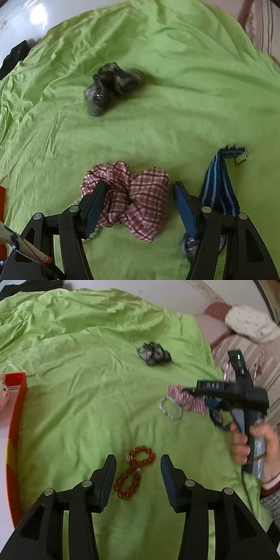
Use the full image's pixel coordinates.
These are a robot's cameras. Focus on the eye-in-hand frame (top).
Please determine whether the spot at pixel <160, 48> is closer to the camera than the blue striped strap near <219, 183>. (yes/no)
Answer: No.
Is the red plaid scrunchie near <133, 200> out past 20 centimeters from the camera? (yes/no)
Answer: No.
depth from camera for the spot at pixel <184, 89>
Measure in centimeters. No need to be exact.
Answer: 18 centimeters.
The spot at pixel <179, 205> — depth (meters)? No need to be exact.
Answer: 0.09 meters.
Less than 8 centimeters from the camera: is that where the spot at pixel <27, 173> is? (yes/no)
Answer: No.
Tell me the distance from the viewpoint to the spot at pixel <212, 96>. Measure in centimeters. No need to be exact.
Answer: 16 centimeters.
